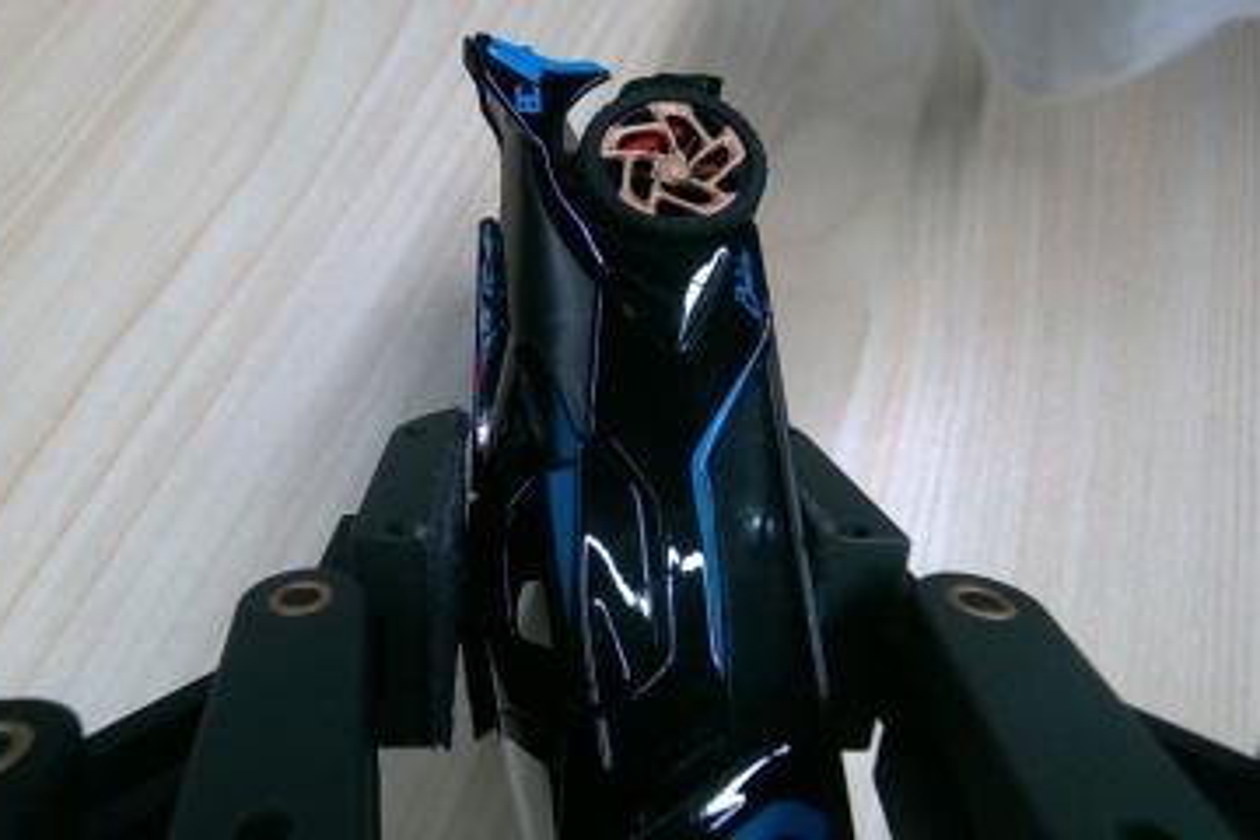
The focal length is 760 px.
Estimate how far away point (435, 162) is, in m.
0.170
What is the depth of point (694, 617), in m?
0.068
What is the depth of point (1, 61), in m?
0.183
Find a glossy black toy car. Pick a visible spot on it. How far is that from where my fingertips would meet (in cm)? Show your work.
Where the fingertips would meet: at (589, 471), depth ≈ 11.4 cm
Glossy black toy car: at (645, 663), depth ≈ 6.8 cm
Ahead = object depth − fingertip depth = 6.8 − 11.4 = -4.6 cm
Right of the fingertips ≈ 0.1 cm
Down from the fingertips ≈ 1.4 cm
Distance = √(ahead² + right² + down²) = √((-4.6)² + 0.1² + 1.4²) = 4.8 cm
